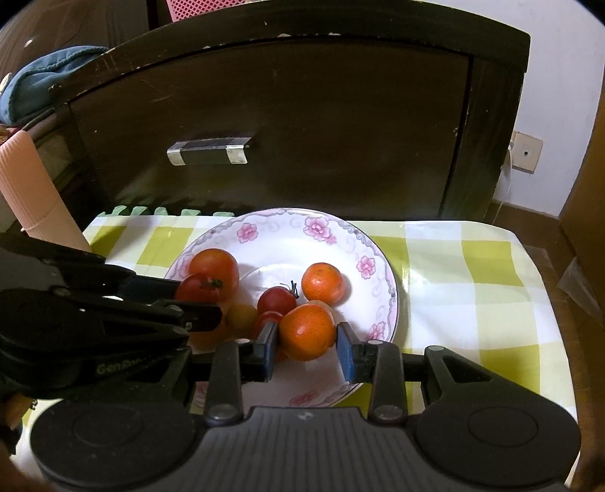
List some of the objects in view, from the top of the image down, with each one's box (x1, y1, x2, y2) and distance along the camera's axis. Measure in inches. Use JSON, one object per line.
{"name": "wall power outlet", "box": [511, 132, 543, 173], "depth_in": 18.9}
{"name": "white floral plate", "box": [166, 209, 399, 411], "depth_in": 10.0}
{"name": "red tomato", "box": [188, 248, 239, 301], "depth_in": 8.0}
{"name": "red tomato", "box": [175, 273, 221, 304], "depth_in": 7.0}
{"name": "red tomato", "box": [257, 282, 298, 316], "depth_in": 7.7}
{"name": "small yellow fruit", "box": [226, 303, 258, 338], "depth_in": 7.6}
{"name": "small yellow fruit", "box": [188, 303, 231, 353], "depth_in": 7.3}
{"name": "red tomato", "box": [252, 311, 283, 339], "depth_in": 7.2}

